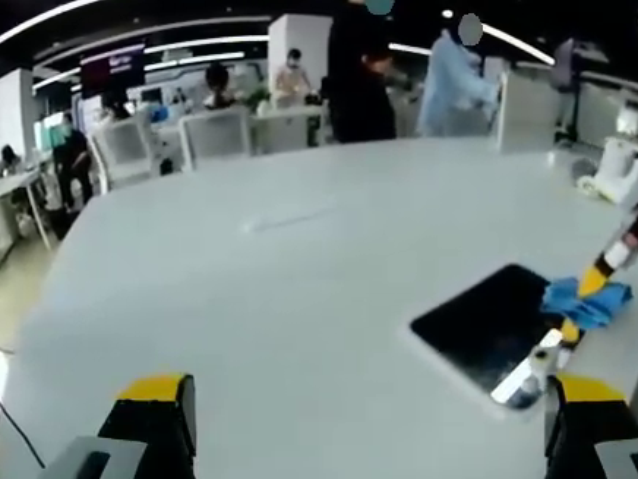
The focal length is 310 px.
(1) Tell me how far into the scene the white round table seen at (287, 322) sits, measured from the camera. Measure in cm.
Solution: Looking through the camera, the white round table seen at (287, 322) is about 34.7 centimeters away.
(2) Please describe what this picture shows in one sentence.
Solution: A robotic gripper holds a blue cloth over a dark, flat device on a white table, with several people and office chairs in the background.
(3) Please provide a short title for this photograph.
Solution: Robot Workspace in a Busy Office
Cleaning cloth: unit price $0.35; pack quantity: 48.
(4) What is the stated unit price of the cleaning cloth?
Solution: The stated unit price of the cleaning cloth is $0.35.
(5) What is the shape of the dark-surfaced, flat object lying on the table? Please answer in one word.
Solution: Rectangular
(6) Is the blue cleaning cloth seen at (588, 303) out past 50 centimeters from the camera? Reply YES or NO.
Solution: NO
